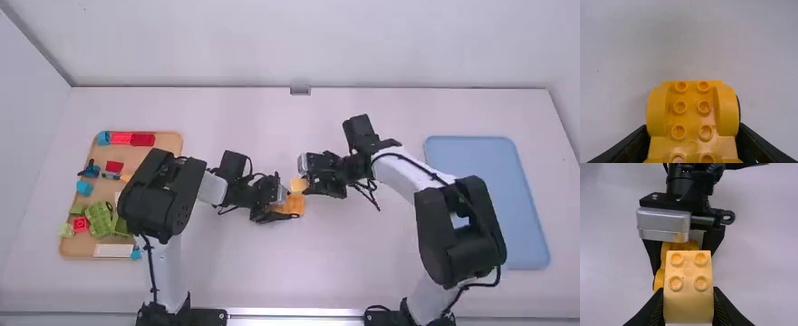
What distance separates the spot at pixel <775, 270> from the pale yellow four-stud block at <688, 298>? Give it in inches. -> about 7.9 inches
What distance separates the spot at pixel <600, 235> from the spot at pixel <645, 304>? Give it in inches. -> about 8.6 inches
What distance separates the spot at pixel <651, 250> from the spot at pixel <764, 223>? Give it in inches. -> about 8.8 inches
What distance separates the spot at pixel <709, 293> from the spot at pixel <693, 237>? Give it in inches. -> about 6.5 inches
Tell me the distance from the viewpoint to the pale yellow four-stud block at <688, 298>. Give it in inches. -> about 3.3 inches
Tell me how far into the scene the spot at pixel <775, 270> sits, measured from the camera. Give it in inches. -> about 8.8 inches
